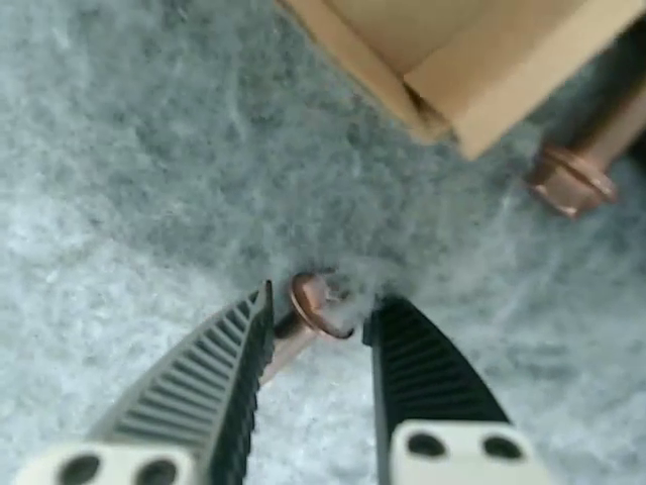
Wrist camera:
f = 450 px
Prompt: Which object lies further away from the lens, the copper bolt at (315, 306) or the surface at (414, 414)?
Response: Between the copper bolt at (315, 306) and the surface at (414, 414), the one lying at greater depth is the copper bolt at (315, 306).

